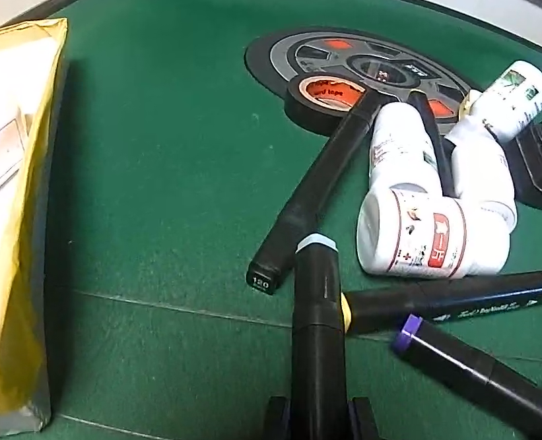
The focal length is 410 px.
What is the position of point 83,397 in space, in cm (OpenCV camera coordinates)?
(-6.4, 5.5, 11.6)

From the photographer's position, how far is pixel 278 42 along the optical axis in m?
0.343

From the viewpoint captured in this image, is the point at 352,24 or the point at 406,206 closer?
the point at 406,206

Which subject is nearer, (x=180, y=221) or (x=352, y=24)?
(x=180, y=221)

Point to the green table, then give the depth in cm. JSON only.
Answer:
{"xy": [151, 188], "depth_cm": 19.0}

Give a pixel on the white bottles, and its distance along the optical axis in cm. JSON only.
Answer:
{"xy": [435, 240], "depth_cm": 14.6}

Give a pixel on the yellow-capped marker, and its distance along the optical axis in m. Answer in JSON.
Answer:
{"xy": [461, 300], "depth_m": 0.146}

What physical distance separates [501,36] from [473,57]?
252 mm

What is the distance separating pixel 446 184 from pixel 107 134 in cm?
18.7

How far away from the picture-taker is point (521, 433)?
11.8 cm

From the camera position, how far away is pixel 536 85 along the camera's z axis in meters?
0.203

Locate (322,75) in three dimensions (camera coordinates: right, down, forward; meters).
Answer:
(0.032, -0.099, 0.264)

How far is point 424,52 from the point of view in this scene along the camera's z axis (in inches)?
15.66

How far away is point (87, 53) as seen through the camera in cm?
31.0

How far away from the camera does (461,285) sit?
0.149 m

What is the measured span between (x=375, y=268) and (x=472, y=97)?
0.196 metres

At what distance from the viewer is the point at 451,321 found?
0.502ft

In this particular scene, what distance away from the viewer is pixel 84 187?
0.614ft

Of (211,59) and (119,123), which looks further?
(211,59)

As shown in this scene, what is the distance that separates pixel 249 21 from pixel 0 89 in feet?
0.805

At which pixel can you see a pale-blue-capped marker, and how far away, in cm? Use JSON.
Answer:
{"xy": [315, 373], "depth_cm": 11.3}
